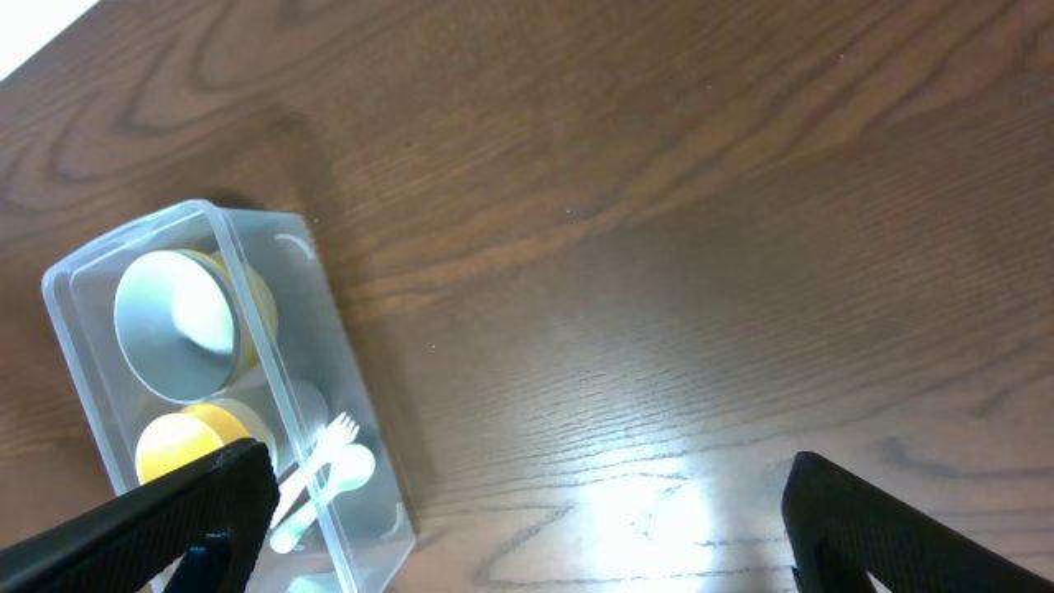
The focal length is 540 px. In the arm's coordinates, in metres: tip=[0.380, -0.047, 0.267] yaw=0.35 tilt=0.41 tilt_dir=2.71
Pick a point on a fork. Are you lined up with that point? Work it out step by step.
Fork: pixel (338, 434)
Where the gripper would land: (647, 291)
Gap right in the image ≈ -0.211 m
Gap up in the image ≈ -0.108 m
Image right, in the arm's axes = (cos(yaw), sin(yaw)) = (cos(0.35), sin(0.35)) = (0.939, 0.343)
Image up, in the arm's axes = (-sin(yaw), cos(yaw)) = (-0.343, 0.939)
Move = gap right × image right + gap up × image up = -0.211 × (0.939, 0.343) + (-0.108) × (-0.343, 0.939) = (-0.161, -0.174) m
New position = tip + move = (0.380, -0.047) + (-0.161, -0.174) = (0.219, -0.221) m
Distance to move = √((-0.161)² + (-0.174)²) = 0.237 m
Lined up (within 0.02 m)? 0.237 ≥ 0.02, so no
